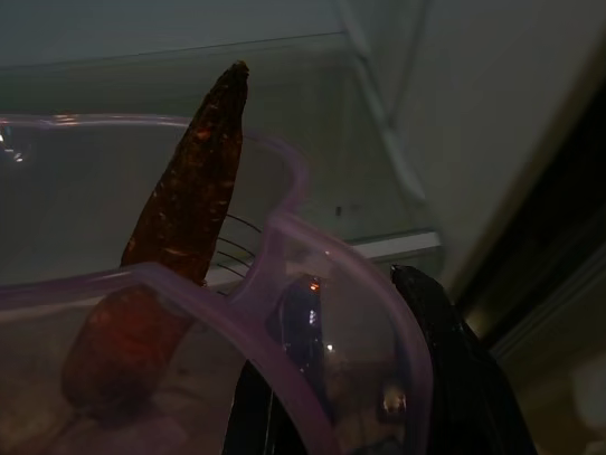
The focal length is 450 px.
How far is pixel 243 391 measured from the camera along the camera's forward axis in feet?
0.229

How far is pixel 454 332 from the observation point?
71 mm

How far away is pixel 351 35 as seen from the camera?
0.406m

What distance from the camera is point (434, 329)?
71 millimetres

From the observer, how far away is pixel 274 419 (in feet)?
0.214

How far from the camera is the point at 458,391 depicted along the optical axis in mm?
64

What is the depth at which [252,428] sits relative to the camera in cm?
6.4

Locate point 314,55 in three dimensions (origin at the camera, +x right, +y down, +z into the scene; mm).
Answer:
(12, -170, 441)

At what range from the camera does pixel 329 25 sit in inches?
17.57

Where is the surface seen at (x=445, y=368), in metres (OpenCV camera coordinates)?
(0.021, 0.020, 0.066)

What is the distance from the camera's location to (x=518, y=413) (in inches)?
2.50
